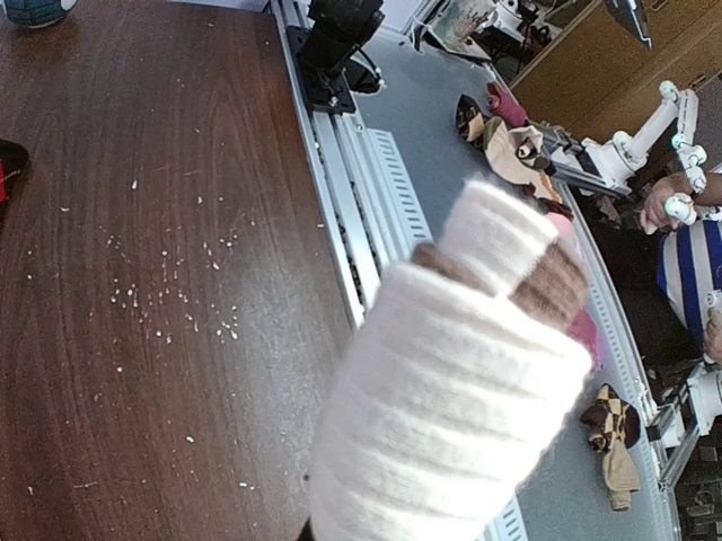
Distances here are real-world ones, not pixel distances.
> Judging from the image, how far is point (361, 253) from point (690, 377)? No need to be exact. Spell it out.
eight hundred forty-one millimetres
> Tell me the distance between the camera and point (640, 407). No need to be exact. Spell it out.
five hundred thirty-four millimetres
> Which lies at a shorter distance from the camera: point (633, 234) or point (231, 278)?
point (231, 278)
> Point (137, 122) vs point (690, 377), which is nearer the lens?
point (137, 122)
